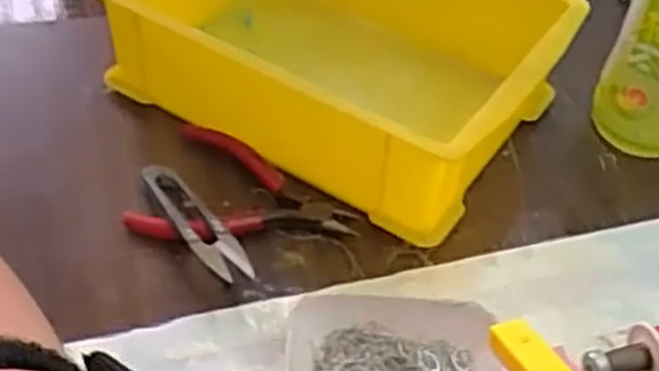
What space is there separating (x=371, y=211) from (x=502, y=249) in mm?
74

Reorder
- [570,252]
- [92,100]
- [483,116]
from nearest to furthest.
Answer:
[483,116]
[570,252]
[92,100]

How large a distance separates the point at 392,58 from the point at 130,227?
0.227m

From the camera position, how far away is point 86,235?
48.0 centimetres

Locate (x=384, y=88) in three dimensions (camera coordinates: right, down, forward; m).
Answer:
(0.038, -0.067, 0.612)

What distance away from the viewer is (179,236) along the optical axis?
1.487ft

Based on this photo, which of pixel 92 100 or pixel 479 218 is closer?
pixel 479 218

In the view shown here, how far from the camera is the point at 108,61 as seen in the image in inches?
22.63

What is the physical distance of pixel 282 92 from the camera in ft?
1.497

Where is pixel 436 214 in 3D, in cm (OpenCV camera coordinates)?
(5.5, 1.5, 45.9)

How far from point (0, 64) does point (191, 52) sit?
156mm

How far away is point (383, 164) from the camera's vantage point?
450 millimetres

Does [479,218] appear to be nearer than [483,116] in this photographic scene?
No

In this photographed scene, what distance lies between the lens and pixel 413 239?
1.565ft

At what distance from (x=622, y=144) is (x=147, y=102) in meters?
0.291

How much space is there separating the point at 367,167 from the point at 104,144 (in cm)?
16.6

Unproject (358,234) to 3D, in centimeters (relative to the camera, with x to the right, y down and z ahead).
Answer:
(1.6, 2.6, 47.3)

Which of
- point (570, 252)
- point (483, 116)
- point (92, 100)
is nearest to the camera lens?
point (483, 116)

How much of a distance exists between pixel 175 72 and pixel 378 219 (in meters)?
0.142

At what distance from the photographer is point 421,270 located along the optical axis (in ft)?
1.520

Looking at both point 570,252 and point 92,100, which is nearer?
point 570,252

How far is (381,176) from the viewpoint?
0.461 m

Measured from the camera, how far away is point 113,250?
18.67 inches
